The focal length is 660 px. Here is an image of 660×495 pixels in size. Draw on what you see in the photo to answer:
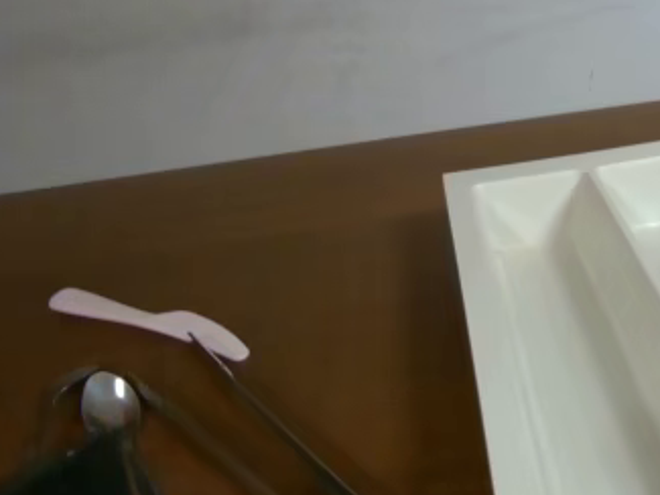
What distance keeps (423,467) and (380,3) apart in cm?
40.6

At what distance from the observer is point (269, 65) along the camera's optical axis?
60.3 cm

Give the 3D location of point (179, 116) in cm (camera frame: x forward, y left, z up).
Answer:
(63.9, 13.5, 12.2)

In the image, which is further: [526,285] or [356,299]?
[356,299]

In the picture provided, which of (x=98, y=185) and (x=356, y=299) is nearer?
(x=356, y=299)

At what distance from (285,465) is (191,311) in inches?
6.29

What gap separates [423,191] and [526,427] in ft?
0.978

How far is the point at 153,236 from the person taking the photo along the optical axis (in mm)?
560

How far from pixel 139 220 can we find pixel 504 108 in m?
0.338

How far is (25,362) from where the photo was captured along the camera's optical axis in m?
0.453

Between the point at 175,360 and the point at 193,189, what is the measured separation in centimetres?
23.9

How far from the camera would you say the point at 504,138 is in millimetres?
569

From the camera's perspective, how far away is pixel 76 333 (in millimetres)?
466

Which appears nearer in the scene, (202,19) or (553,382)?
(553,382)

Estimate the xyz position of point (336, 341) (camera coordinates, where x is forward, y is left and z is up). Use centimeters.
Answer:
(39.4, -0.5, -5.5)

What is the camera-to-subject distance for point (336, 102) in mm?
613

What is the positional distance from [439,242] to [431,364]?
0.121m

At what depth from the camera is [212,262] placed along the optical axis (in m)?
0.505

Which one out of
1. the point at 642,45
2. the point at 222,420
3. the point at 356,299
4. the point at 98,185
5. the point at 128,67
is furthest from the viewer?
the point at 98,185

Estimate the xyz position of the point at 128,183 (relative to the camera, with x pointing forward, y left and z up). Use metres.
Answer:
(0.667, 0.187, 0.061)

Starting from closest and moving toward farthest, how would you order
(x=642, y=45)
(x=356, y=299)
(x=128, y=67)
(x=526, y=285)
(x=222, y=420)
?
(x=222, y=420) → (x=526, y=285) → (x=356, y=299) → (x=642, y=45) → (x=128, y=67)

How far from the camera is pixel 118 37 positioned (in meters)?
0.609

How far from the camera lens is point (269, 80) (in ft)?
2.000
